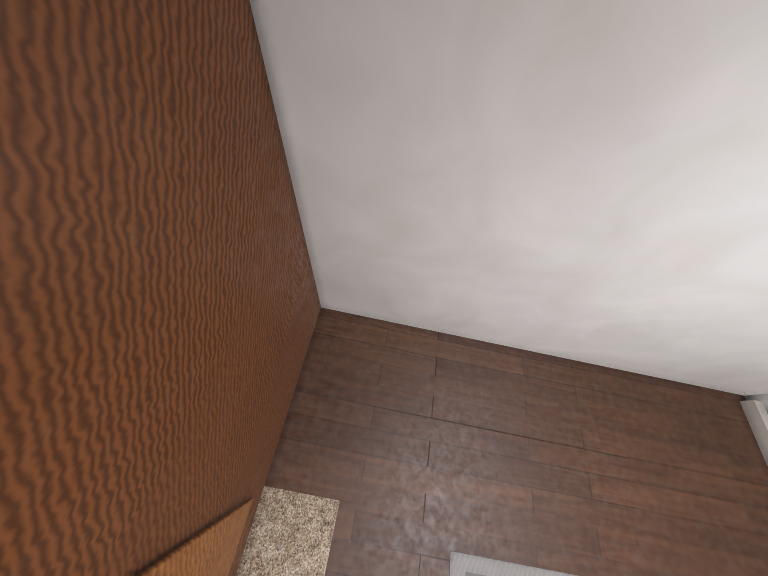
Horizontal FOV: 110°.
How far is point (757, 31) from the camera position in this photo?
1.572 ft

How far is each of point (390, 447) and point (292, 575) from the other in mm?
721

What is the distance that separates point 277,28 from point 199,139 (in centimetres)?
32.6

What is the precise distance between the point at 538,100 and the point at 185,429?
1144mm

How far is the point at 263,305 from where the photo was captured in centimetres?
95.3

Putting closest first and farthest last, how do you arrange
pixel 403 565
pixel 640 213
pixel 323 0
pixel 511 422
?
pixel 323 0 → pixel 640 213 → pixel 403 565 → pixel 511 422

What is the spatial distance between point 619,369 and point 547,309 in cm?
115.8

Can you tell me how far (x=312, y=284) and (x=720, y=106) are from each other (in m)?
1.561

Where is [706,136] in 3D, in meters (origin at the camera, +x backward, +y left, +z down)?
(-0.630, -0.753, -0.354)

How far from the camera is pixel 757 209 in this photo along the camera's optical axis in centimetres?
76.1

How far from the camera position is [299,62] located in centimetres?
64.5

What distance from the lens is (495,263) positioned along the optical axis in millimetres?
1176

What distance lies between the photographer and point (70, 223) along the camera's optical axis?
33.2 centimetres

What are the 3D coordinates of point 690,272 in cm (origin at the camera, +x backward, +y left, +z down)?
(-101.9, -115.7, -5.9)

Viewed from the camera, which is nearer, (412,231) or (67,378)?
(67,378)

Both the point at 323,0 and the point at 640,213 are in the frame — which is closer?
the point at 323,0

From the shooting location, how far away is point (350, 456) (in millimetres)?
1566

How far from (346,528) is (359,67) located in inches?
76.73

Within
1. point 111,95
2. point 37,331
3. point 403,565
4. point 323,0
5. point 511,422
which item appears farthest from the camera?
point 511,422

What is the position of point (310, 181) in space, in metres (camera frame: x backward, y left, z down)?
(-0.957, 0.261, -0.378)

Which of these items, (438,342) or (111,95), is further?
(438,342)

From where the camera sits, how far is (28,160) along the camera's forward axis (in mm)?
284

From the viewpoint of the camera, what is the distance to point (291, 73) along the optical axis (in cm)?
66.8
